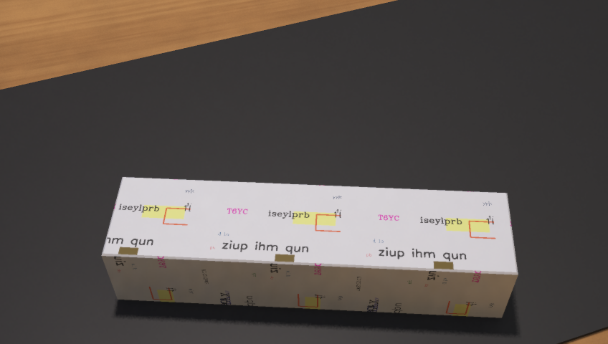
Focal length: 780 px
The camera sees the box at x=312, y=246 at a depth of 356mm.
From the image, the width of the box at x=312, y=246 is estimated at 59mm.
